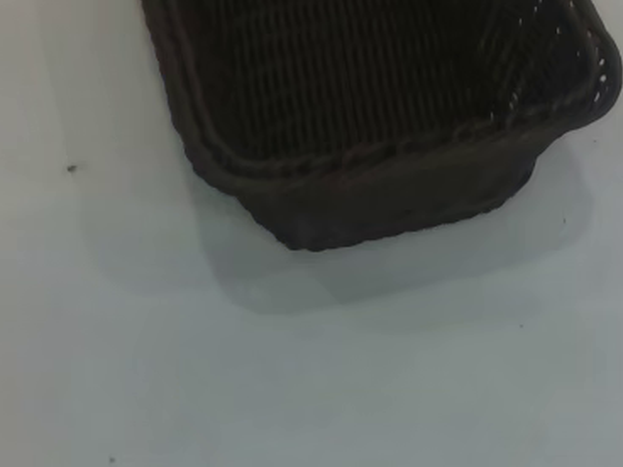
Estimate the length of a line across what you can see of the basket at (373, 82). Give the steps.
Actual size ≈ 19.8 cm
Edge pixels: (166, 87), (618, 87)
Apparent size = 618 - 166 = 452 px
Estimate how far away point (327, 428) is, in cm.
47.6
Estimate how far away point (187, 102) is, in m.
0.447
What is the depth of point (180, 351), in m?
0.497
